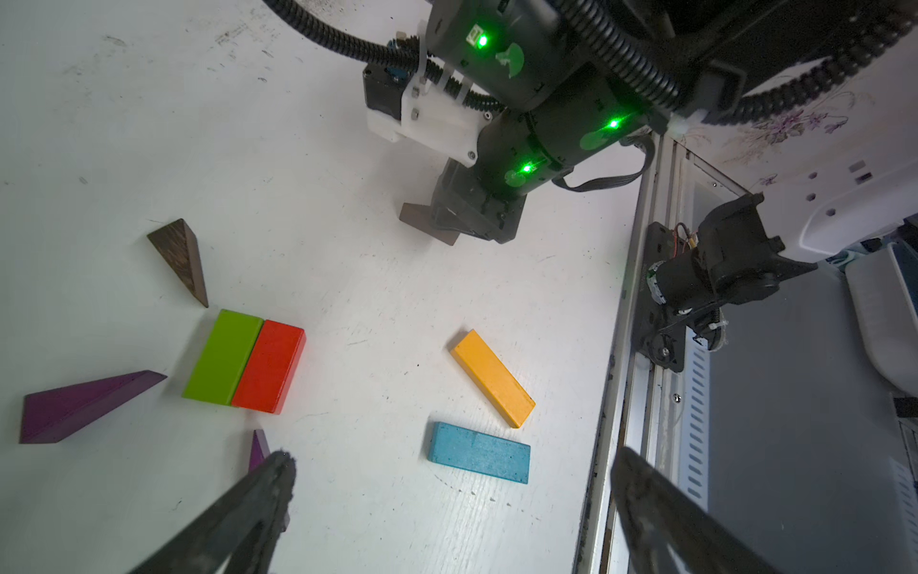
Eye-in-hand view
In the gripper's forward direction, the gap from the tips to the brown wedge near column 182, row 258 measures seventeen centimetres.
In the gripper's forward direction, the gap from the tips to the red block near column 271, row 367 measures twelve centimetres.
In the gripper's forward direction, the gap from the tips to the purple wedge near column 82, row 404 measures eight centimetres.
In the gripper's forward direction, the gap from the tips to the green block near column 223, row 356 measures twelve centimetres.
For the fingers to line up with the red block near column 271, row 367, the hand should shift thirteen centimetres to the left.
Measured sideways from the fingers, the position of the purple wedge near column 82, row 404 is twenty-three centimetres to the left.
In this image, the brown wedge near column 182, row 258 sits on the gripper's left.
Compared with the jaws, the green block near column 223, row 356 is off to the left.
